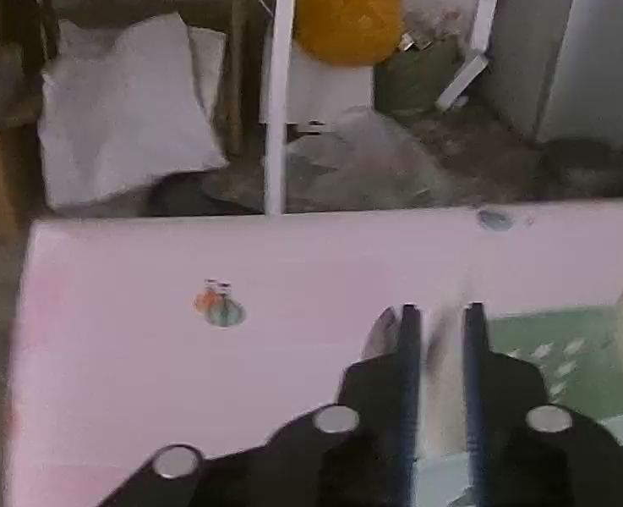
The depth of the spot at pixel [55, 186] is 1.31 metres.
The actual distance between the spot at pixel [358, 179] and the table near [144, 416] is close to 1.08 metres.
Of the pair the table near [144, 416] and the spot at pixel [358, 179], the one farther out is the spot at pixel [358, 179].
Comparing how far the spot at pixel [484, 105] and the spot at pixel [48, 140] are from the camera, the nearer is the spot at pixel [48, 140].
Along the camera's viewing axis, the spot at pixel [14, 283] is 1.11 metres out.
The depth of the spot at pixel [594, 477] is 0.06 metres.
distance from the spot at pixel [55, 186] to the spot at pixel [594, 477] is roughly 1.48 metres
